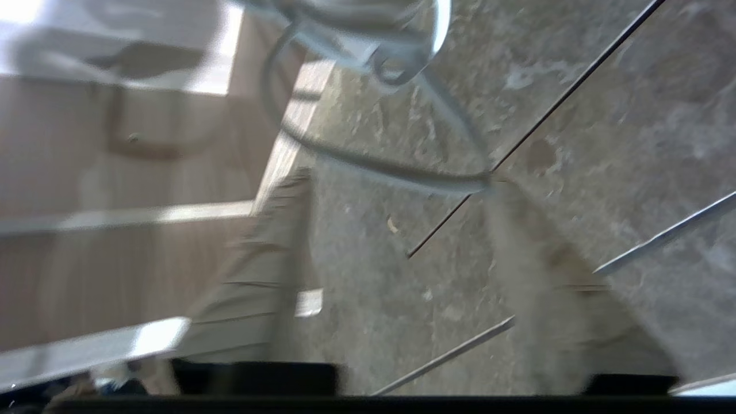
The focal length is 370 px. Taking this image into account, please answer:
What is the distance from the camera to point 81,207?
9.60 inches

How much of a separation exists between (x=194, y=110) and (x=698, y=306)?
0.36 metres

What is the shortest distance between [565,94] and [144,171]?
11.39 inches

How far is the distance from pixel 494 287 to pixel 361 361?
223mm

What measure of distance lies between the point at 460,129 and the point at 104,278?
10.19 inches

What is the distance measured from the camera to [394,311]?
0.35m

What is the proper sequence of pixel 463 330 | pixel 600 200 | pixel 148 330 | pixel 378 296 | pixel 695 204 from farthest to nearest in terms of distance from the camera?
pixel 378 296 → pixel 463 330 → pixel 148 330 → pixel 600 200 → pixel 695 204

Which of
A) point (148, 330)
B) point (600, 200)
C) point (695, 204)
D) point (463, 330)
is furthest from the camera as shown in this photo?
point (463, 330)

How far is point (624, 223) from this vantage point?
0.18 m

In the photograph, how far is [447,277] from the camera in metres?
0.29

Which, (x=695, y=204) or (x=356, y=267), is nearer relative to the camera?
(x=695, y=204)

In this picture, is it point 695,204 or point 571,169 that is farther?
point 571,169

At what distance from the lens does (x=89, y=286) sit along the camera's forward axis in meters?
0.23

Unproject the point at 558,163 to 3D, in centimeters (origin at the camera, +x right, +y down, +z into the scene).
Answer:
(10.7, -2.5, 20.8)

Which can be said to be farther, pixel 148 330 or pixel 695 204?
pixel 148 330

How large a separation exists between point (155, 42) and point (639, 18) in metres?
0.32

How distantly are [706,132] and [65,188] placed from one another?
357 mm

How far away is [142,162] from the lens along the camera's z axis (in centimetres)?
28.1

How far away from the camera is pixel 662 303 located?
0.17 m

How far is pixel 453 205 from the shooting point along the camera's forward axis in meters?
0.28

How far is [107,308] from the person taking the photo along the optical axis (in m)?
0.23

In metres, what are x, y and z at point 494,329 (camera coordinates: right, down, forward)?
(0.086, 0.084, 0.255)

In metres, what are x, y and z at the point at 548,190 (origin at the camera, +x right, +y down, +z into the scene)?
(0.104, -0.010, 0.215)
